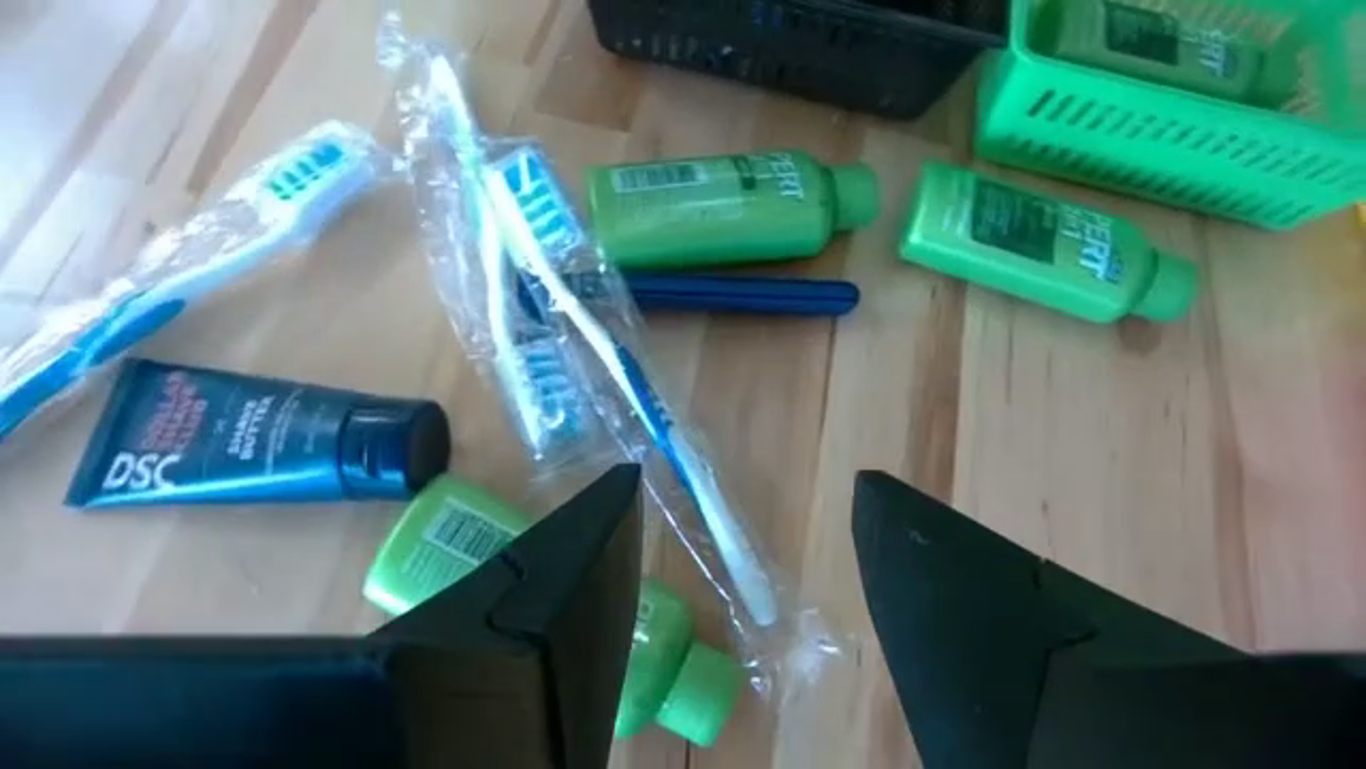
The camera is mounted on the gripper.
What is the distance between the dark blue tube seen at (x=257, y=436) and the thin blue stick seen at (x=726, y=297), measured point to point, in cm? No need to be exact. 14
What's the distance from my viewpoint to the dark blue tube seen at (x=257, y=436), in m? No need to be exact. 0.19
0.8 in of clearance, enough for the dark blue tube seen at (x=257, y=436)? No
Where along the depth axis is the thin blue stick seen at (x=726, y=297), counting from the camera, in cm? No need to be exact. 23
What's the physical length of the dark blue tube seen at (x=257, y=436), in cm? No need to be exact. 10
